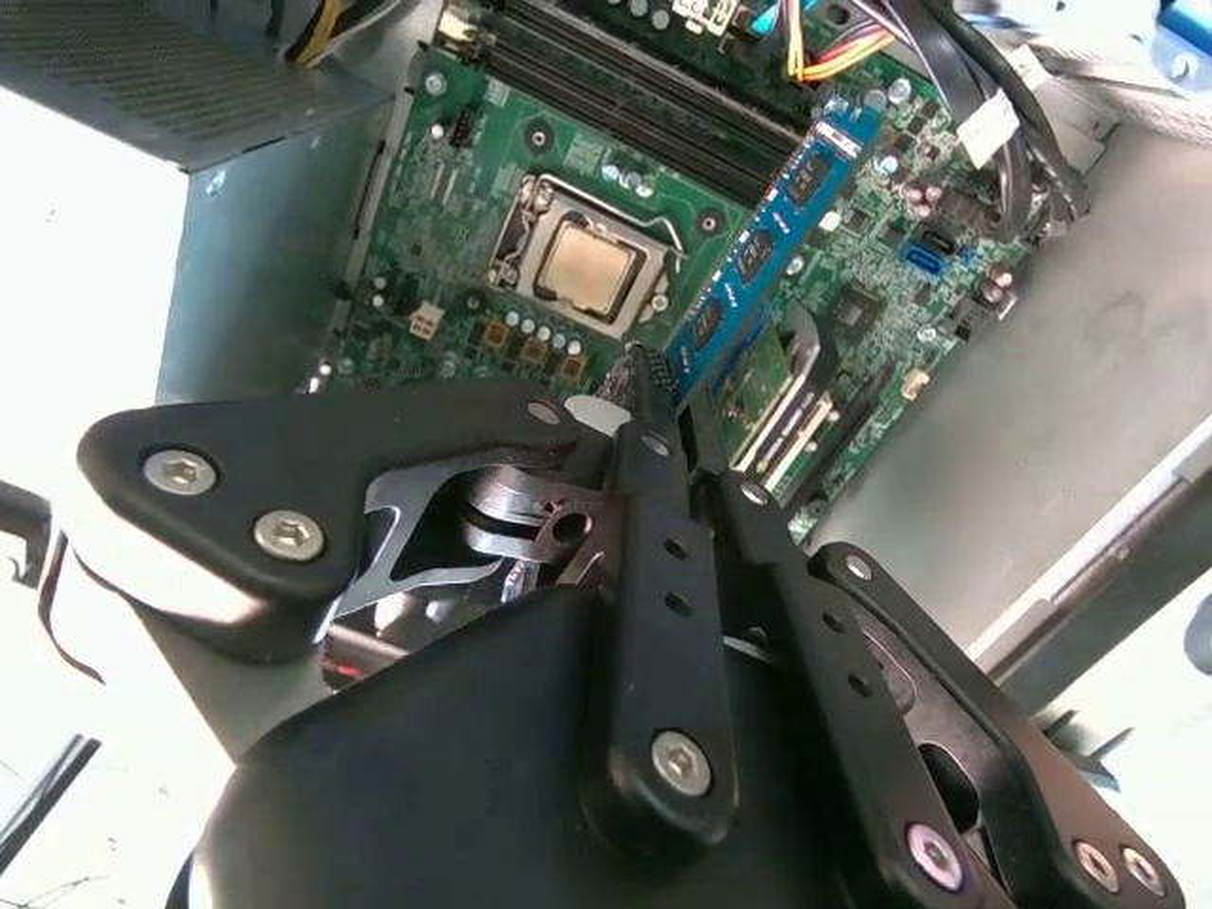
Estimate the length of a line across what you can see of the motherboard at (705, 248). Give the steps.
Actual size: about 24.8 cm
Opposite edges: (397, 151), (977, 334)
Size in pixels = sqrt((977 - 397)^2 + (334 - 151)^2) = 608 px
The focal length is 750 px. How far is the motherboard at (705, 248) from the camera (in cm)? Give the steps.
Distance from the camera = focal length * actual size / size in pixels = 750 * 24.8 / 608 = 30.6 cm
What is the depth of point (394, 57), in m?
0.291
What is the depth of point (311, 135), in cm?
23.0
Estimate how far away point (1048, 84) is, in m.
0.276
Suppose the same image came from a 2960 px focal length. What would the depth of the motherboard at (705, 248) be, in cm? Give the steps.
Distance from the camera = focal length * actual size / size in pixels = 2960 * 24.8 / 608 = 120.7 cm
